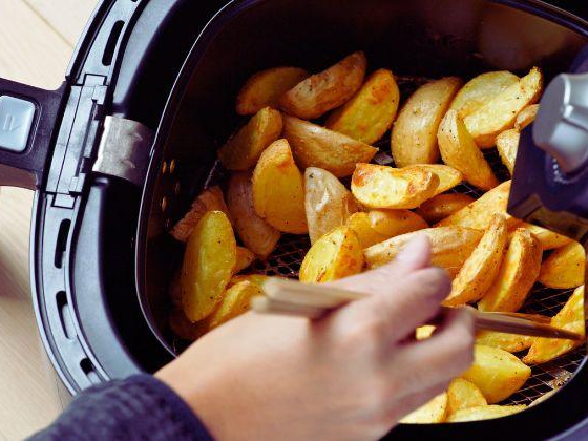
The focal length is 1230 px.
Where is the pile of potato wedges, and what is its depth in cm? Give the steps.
Position in the image: (381, 209)
Edges: (217, 152), (583, 269)
Apparent size = √((583 - 217)² + (269 - 152)²) = 384 px
True size ≈ 20.3 cm
Distance = focal length × true size / apparent size = 1230 × 20.3 / 384 = 65.0 cm
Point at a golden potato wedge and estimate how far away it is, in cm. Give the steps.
Position in the image: (441, 247)
Edges: (364, 253), (479, 240)
Apparent size = √((479 - 364)² + (253 - 240)²) = 116 px
True size ≈ 5.9 cm
Distance = focal length × true size / apparent size = 1230 × 5.9 / 116 = 62.6 cm
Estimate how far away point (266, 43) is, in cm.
68.4
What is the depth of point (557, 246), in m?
0.633
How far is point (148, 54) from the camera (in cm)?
63.2
